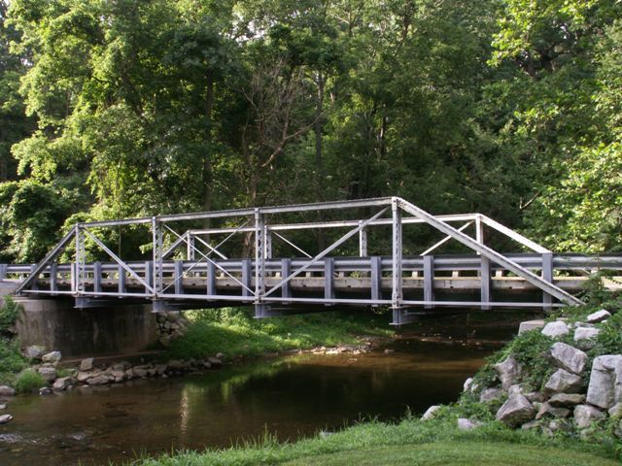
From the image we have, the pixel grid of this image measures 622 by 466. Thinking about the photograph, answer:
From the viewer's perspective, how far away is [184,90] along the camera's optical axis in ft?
115

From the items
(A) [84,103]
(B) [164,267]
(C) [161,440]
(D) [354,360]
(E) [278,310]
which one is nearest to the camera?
(C) [161,440]

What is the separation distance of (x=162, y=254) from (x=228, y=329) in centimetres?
1042

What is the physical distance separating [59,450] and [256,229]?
7.84 m

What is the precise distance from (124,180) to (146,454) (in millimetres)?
22202

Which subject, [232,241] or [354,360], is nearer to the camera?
[354,360]

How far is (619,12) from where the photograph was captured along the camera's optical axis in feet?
62.6

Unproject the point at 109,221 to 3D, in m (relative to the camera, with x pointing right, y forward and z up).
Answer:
(-7.69, 24.92, 0.43)

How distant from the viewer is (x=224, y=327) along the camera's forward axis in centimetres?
3259

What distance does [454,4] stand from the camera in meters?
40.0

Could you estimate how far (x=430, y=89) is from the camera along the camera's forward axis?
1487 inches

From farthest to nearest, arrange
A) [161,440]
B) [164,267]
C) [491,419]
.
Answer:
[164,267] → [161,440] → [491,419]

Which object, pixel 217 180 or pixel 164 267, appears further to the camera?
pixel 217 180

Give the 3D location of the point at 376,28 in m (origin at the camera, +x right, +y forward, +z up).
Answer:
(3.93, 39.09, 12.24)

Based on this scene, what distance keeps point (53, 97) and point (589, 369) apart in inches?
1656

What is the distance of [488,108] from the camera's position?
24750 millimetres

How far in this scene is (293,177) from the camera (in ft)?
123

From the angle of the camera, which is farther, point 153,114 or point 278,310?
point 153,114

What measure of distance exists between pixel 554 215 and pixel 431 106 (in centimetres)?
1778

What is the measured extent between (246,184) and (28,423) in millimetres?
21398

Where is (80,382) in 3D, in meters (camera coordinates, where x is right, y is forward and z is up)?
(-8.62, 24.39, -5.57)

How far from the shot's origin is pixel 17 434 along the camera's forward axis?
16.6 m

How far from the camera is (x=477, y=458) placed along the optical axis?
9289 millimetres
